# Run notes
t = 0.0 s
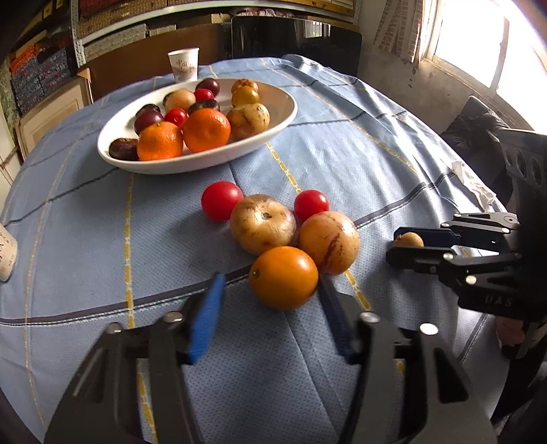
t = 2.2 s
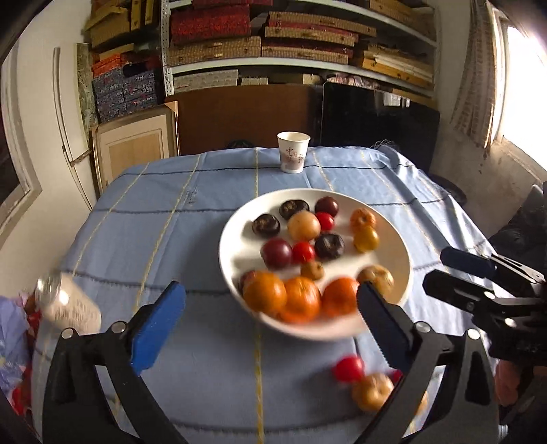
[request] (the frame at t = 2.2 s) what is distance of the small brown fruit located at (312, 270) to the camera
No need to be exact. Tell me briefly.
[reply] 23 centimetres or so.
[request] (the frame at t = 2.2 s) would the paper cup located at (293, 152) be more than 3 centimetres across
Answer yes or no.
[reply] Yes.
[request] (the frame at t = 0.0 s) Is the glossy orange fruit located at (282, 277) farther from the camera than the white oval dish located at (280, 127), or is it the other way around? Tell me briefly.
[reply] The white oval dish is further.
